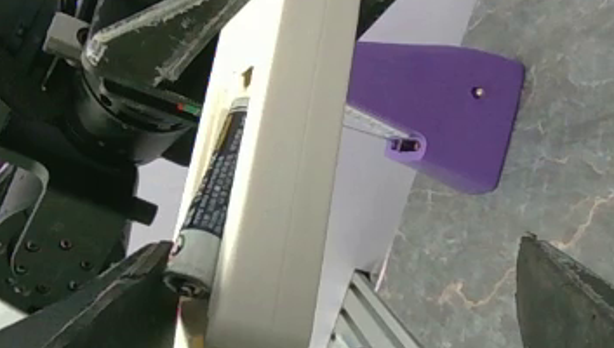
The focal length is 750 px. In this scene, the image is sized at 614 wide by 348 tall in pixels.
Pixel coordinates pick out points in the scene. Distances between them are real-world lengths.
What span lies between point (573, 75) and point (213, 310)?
453 mm

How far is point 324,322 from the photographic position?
0.818 m

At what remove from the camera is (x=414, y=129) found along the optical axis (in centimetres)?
57.1

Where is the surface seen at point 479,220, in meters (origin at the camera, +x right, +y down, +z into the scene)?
(0.138, 0.037, 0.594)

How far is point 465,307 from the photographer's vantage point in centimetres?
57.8

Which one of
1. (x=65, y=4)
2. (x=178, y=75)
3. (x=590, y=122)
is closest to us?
(x=178, y=75)

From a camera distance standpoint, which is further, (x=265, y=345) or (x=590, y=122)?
(x=590, y=122)

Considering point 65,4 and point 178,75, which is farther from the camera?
point 65,4

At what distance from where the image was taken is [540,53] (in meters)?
0.573

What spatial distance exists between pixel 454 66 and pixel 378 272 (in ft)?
0.901

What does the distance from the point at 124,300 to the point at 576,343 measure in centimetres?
6.7

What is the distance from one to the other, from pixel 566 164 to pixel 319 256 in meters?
0.405

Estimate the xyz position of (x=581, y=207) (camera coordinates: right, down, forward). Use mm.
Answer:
(179, 22, 478)

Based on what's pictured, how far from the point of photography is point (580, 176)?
1.597ft

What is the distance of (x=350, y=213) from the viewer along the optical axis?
2.590ft

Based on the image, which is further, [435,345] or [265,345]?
[435,345]

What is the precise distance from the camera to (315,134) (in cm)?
14.8

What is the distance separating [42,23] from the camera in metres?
0.294

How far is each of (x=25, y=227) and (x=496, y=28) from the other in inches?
18.29

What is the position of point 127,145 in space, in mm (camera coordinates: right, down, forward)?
(-73, -12, 314)

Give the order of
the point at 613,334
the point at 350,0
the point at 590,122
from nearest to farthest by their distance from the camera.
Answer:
1. the point at 613,334
2. the point at 350,0
3. the point at 590,122

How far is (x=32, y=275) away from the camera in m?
0.327

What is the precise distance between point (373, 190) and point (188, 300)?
650mm
